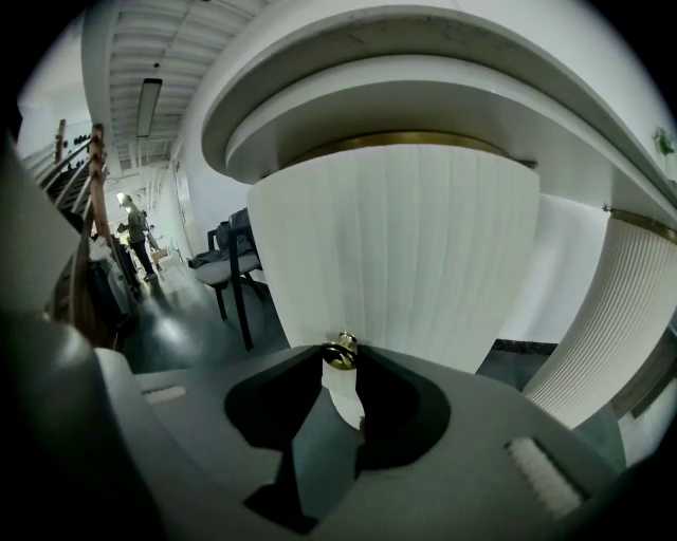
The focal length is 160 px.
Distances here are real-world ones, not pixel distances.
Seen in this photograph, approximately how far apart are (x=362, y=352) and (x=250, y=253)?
1.012 meters

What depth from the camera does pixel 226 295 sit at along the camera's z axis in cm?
124.7

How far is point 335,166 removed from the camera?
2.72 inches

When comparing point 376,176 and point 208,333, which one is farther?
point 208,333

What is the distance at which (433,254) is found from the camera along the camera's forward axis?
70 mm

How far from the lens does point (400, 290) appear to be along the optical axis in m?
0.083

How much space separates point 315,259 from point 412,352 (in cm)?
9.1

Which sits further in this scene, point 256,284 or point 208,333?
point 256,284

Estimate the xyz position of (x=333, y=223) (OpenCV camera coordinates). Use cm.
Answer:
(-0.5, -2.2, 8.1)

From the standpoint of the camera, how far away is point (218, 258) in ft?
2.737

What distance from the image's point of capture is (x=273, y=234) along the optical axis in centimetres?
10.1

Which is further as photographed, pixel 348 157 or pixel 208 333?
pixel 208 333

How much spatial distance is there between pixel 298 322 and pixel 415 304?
0.087 meters

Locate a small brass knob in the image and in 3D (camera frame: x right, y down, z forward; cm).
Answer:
(341, 349), at (-0.1, 5.5, 9.7)

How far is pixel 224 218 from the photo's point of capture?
1264 mm

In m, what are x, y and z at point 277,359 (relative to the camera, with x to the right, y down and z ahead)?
(-0.034, 0.050, 0.073)

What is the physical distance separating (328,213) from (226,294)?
1.617m

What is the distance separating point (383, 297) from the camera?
3.50 inches
